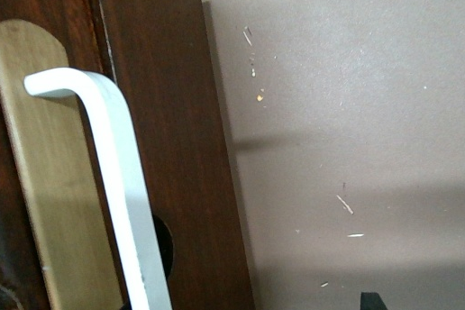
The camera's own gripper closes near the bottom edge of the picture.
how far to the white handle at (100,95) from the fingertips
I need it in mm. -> 111 mm
